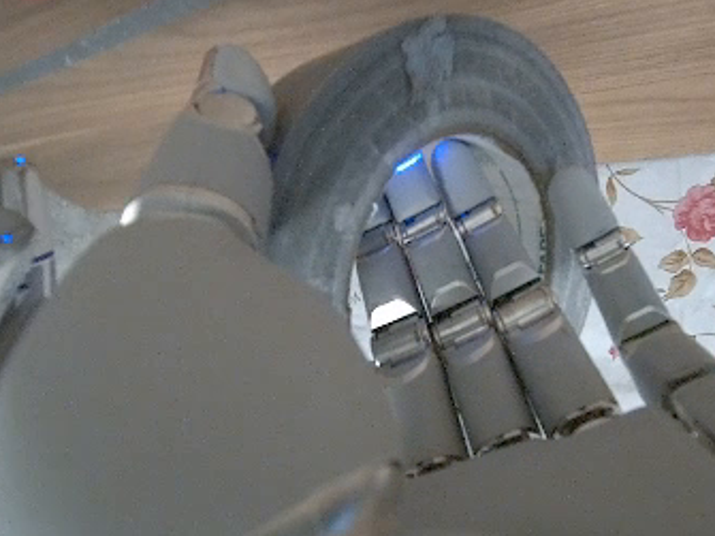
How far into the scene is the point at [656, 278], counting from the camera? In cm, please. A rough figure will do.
About 37 centimetres
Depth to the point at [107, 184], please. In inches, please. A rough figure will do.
About 31 inches
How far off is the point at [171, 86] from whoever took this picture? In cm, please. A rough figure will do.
About 51 centimetres
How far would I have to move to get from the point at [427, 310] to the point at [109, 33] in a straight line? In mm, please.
About 463 millimetres
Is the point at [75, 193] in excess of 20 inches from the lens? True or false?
True
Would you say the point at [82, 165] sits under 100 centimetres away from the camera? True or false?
True
